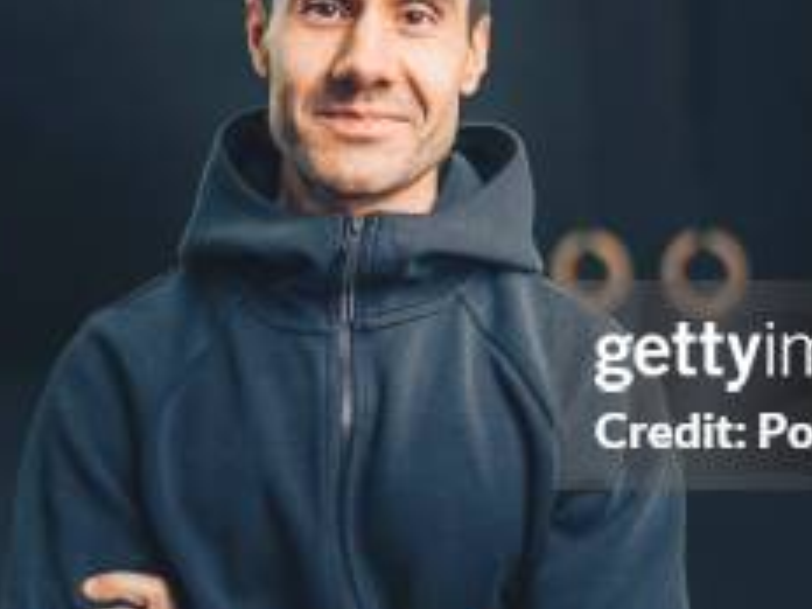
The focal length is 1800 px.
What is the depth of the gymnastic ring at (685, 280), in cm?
387.5
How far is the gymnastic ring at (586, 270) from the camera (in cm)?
423.8
